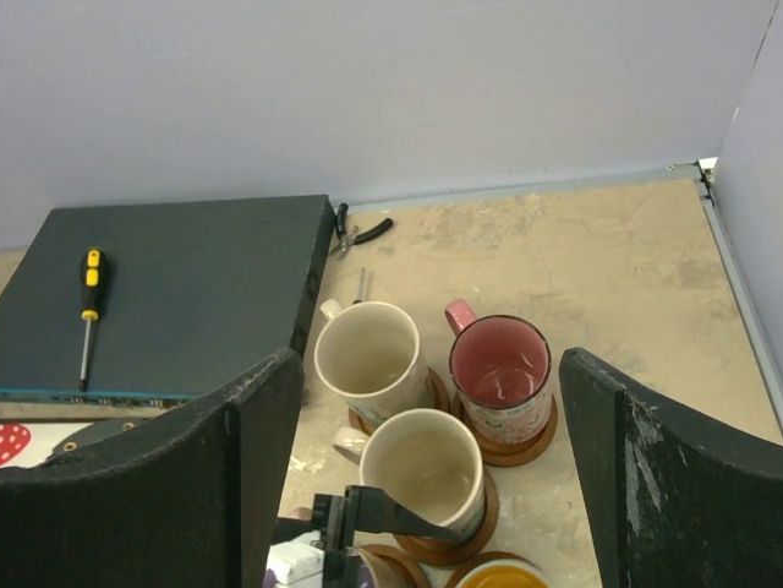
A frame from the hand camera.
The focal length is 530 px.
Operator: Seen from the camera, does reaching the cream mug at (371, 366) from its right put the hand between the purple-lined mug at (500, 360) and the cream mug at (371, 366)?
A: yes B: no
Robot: A
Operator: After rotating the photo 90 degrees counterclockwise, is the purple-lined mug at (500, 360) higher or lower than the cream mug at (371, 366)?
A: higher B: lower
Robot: A
